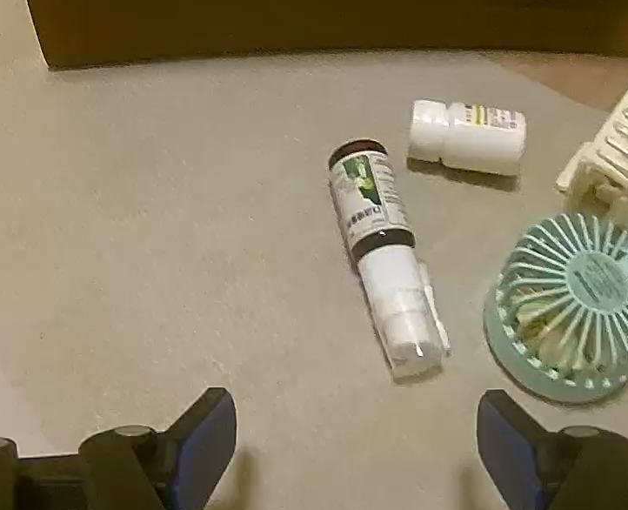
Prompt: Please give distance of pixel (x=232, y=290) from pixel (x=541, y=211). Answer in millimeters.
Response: 133 mm.

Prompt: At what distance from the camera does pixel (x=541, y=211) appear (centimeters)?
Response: 26.5 cm.

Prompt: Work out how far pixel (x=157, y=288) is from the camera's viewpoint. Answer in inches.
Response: 9.4 in.

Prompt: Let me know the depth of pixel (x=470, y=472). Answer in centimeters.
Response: 20.7 cm.

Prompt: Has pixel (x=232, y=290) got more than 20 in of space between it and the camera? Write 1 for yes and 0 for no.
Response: 0

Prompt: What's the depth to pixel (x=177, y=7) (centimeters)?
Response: 27.3 cm.

